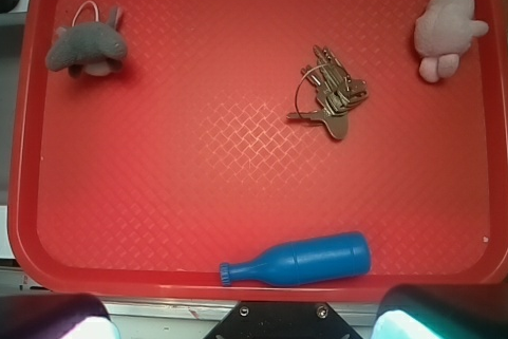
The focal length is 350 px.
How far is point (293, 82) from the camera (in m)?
0.29
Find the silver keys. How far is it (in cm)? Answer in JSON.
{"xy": [330, 92], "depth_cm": 28.4}
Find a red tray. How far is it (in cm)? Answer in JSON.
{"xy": [228, 198], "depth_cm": 28.2}
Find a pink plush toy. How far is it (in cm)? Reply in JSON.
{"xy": [446, 22], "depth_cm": 25.4}
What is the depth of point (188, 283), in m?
0.27
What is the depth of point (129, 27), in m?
0.30
